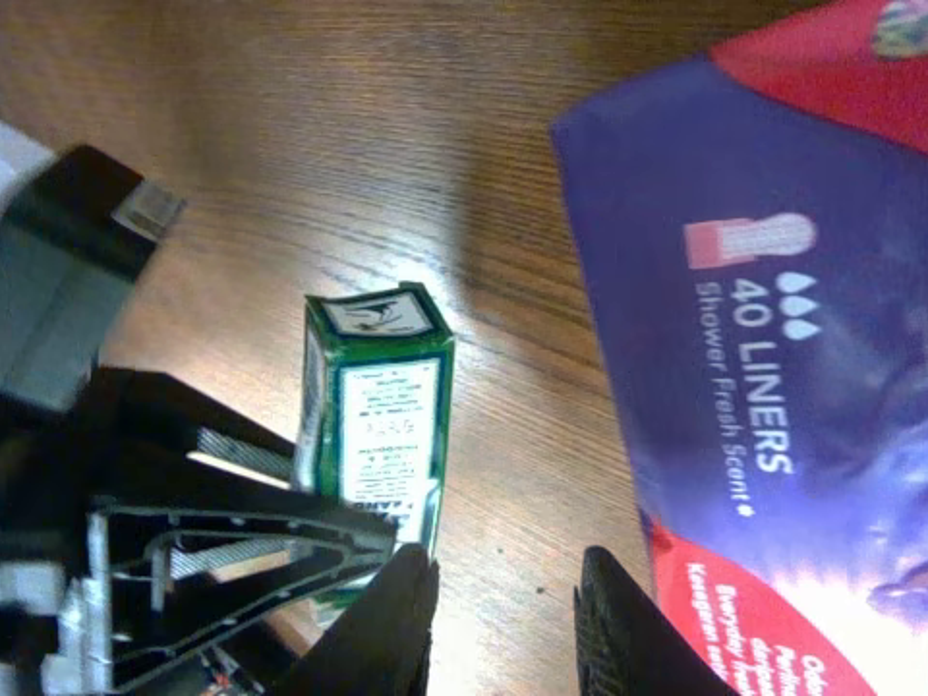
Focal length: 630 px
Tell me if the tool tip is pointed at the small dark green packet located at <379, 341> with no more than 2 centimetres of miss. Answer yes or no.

No

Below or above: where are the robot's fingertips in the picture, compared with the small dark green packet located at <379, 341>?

In the picture, the robot's fingertips are below the small dark green packet located at <379, 341>.

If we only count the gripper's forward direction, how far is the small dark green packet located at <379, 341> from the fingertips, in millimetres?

The approach-axis offset between the TCP and the small dark green packet located at <379, 341> is 67 millimetres.

